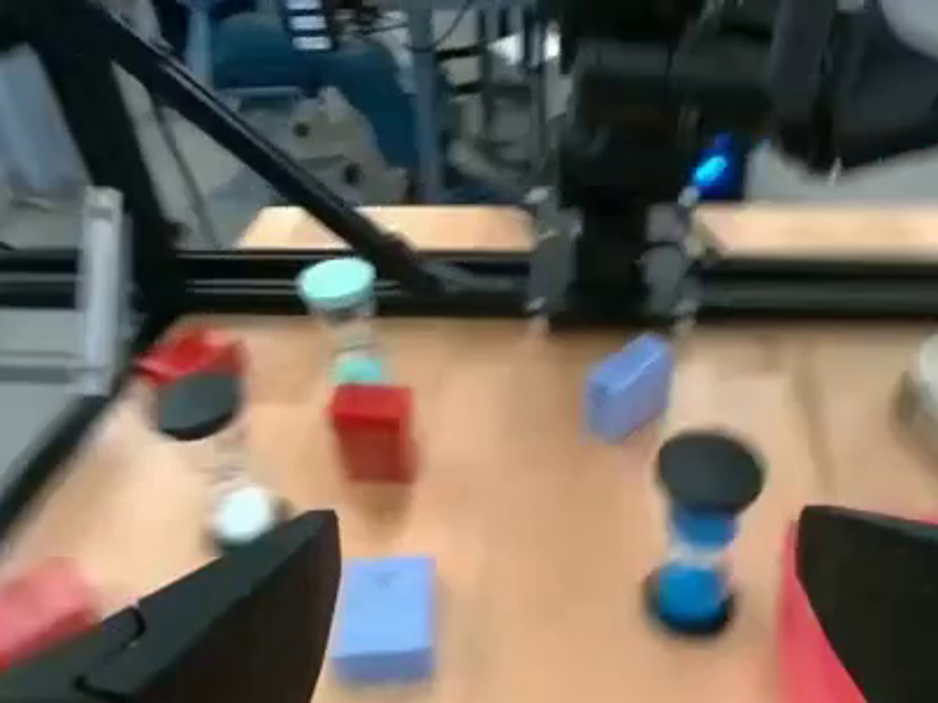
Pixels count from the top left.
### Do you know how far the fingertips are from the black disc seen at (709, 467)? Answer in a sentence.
It measures 22.5 centimeters.

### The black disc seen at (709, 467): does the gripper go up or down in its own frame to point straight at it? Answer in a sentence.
Go down.

